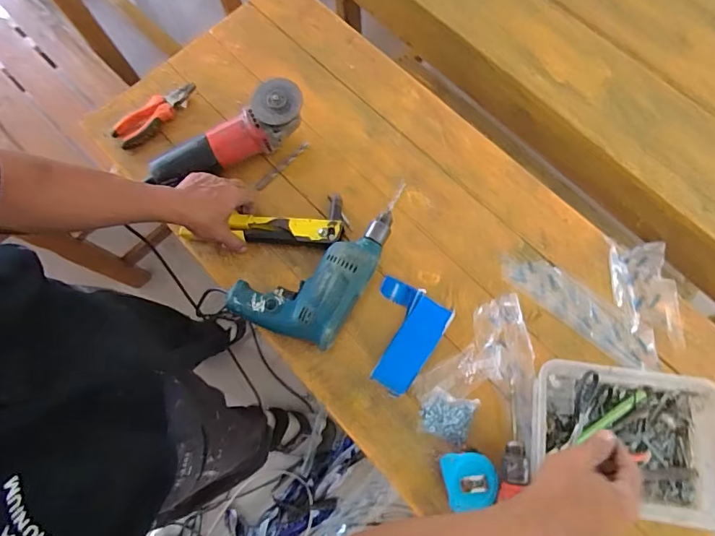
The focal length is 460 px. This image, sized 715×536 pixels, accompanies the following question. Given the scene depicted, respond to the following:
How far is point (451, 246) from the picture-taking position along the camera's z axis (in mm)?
695

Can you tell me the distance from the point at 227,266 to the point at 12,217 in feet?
0.976

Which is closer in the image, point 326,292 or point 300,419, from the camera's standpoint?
point 326,292

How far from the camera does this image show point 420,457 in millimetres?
608

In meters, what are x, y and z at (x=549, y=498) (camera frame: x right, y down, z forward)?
(0.184, 0.220, 0.440)

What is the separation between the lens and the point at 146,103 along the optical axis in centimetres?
78.4

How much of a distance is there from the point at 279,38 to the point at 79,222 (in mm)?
514

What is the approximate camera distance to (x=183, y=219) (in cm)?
58.9

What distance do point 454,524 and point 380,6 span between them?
0.924 metres

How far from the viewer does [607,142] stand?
73.4cm

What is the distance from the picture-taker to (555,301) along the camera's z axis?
2.129 ft

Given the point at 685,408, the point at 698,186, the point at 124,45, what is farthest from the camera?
the point at 124,45

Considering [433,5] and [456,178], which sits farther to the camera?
[433,5]

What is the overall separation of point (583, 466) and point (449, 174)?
0.453m

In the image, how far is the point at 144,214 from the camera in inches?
21.69

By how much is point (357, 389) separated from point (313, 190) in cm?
31.8

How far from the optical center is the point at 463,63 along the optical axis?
2.801 feet

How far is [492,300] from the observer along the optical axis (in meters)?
0.662

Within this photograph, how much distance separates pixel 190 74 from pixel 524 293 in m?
0.680

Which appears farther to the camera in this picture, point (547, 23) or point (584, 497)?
point (547, 23)

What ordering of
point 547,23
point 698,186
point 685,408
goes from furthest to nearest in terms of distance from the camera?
point 547,23 → point 698,186 → point 685,408

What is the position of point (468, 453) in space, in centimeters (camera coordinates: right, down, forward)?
(14.2, 23.8, 59.0)

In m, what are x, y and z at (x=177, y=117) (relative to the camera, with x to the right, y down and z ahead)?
(-0.307, -0.257, 0.784)
